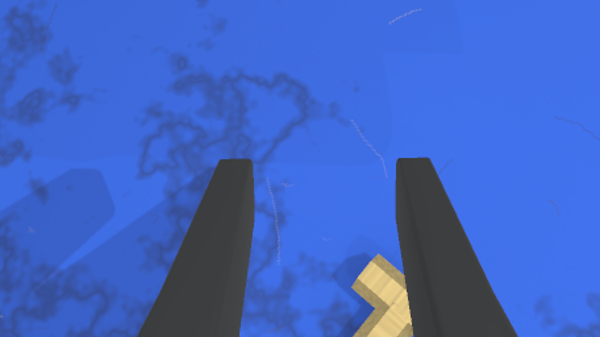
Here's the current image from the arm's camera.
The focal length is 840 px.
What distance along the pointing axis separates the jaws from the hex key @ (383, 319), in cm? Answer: About 2.4 centimeters
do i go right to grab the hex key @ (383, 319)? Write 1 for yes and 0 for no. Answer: 1
